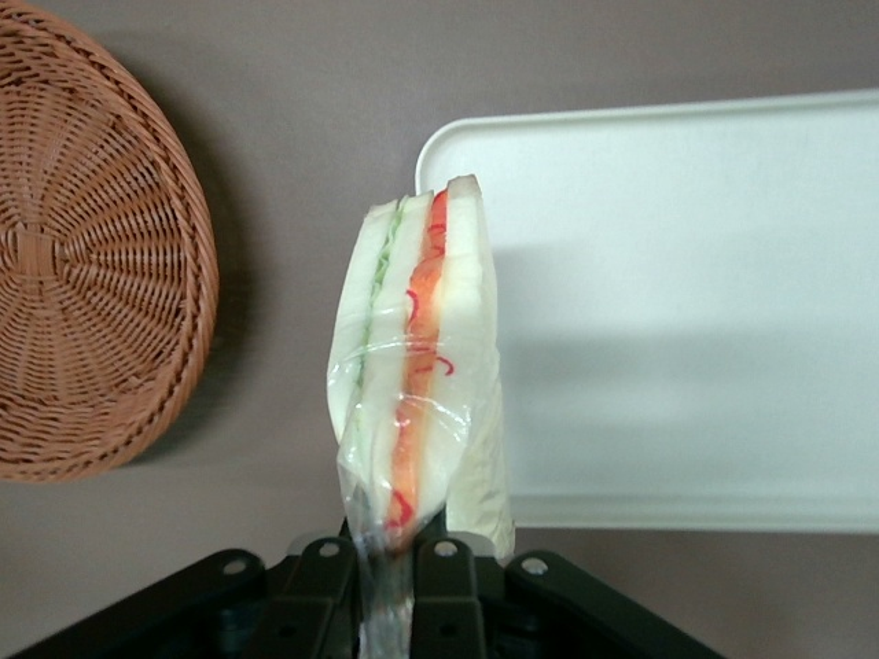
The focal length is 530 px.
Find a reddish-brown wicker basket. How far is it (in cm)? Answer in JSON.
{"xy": [107, 257], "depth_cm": 35.3}
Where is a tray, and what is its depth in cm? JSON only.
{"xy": [688, 247], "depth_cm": 32.6}
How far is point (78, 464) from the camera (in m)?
0.344
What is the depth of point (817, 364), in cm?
33.1
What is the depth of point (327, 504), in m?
0.388
